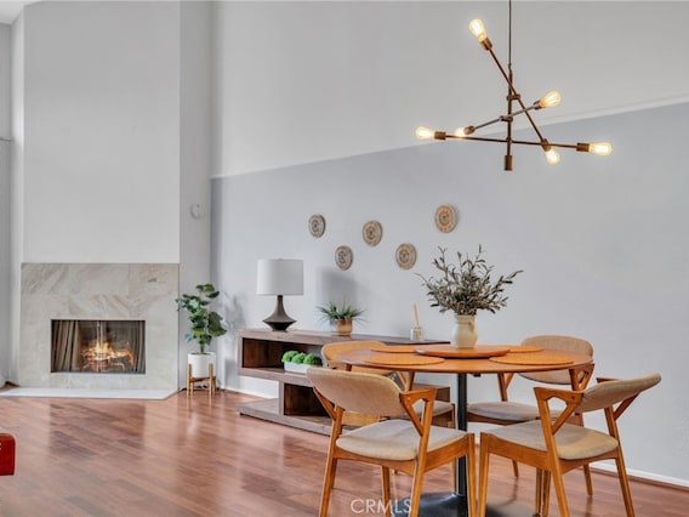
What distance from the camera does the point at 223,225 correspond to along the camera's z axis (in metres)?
7.21

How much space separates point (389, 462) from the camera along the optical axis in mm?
2651

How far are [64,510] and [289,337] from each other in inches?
98.6

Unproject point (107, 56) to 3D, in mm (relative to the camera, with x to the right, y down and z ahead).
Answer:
(-2410, -2053, 7178)

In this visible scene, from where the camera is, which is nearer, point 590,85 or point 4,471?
point 4,471

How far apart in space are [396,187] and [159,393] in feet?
10.2

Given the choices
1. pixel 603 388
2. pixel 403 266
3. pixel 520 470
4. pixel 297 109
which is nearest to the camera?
pixel 603 388

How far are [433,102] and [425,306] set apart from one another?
1512mm

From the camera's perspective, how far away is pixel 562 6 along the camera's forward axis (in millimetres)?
4459

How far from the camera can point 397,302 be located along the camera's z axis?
17.8 ft

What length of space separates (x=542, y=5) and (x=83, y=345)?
17.7 feet

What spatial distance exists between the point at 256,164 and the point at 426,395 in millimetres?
4542

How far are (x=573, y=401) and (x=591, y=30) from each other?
2646 millimetres

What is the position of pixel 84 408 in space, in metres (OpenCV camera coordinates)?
(-2.22, 1.28, 6.02)

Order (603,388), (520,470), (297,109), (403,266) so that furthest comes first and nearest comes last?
(297,109), (403,266), (520,470), (603,388)

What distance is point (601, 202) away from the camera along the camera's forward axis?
4.24 m

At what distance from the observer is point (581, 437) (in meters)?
2.87

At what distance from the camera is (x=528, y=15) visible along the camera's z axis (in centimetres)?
464

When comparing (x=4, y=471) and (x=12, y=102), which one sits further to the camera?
(x=12, y=102)

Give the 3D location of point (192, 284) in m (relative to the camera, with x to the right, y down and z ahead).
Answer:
(-1.55, 0.27, 7.20)

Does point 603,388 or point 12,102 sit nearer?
point 603,388

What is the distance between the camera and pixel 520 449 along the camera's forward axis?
2790 millimetres

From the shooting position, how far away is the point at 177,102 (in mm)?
7151
